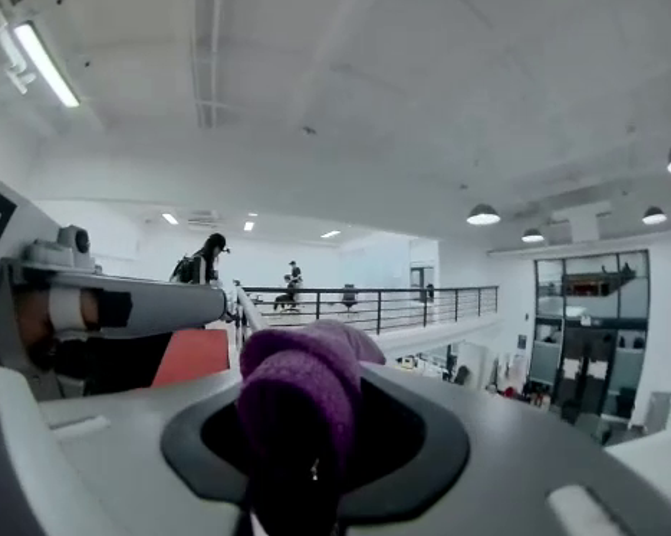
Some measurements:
**Question:** As seen in the photo, which lies farther from the camera: point (483, 341) or point (279, 151)?
**Answer:** point (483, 341)

**Question:** Guess how far point (459, 206) is from the lens.
**Answer:** around 4.96 m

**Question:** Camera-wise, point (365, 58) or point (454, 324), which is closer?
**Answer:** point (365, 58)

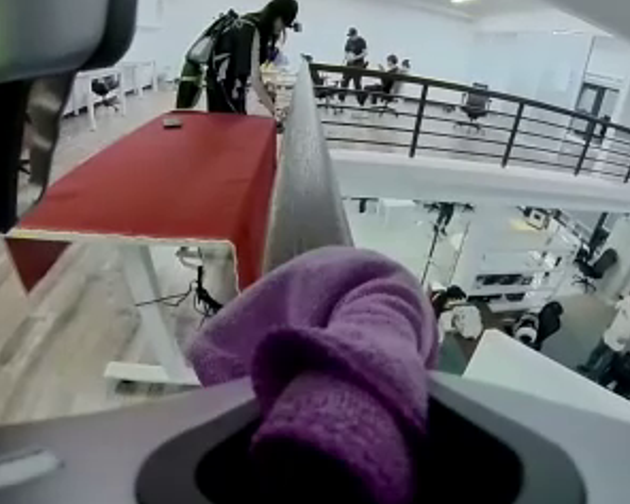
**Question:** As seen in the photo, which lies farther from the camera: point (205, 294) or point (571, 234)?
**Answer:** point (571, 234)

**Question:** Guess how far point (575, 1) is from the lens.
**Answer:** around 2.08 m

**Question:** Camera-wise, point (367, 237) or point (105, 177), which is closer?
**Answer:** point (105, 177)

